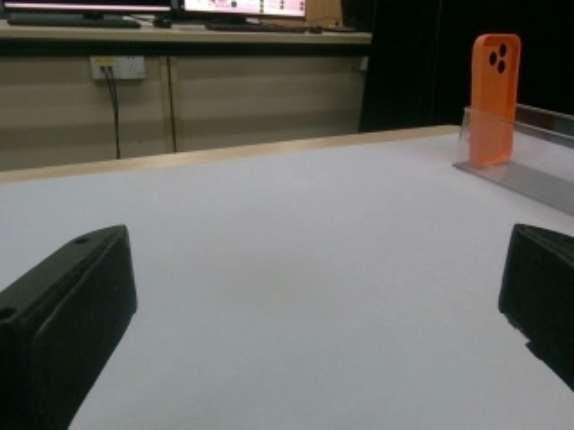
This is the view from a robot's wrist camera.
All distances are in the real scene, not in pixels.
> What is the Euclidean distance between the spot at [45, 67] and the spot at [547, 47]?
About 59.2 inches.
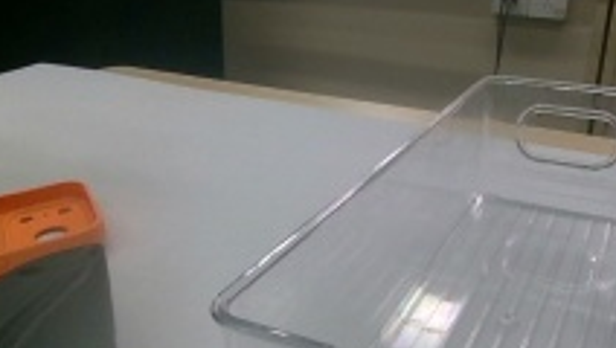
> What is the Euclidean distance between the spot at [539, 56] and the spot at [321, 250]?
About 56.5 inches.
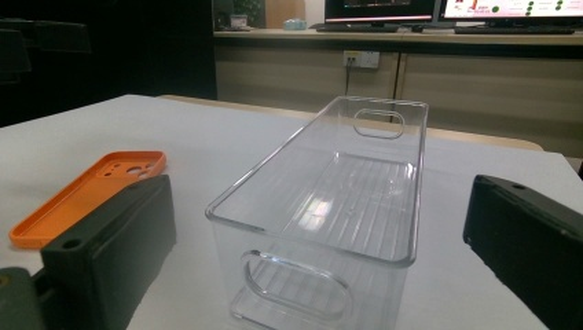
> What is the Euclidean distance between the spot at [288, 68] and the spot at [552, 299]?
About 65.4 inches.
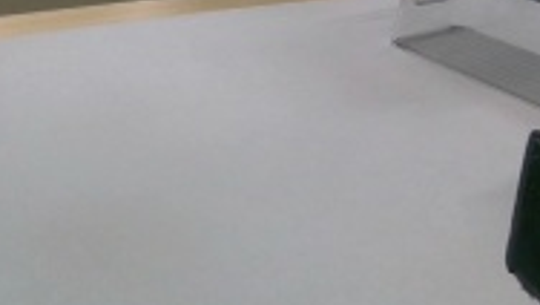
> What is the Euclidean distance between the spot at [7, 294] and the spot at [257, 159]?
About 5.9 inches.
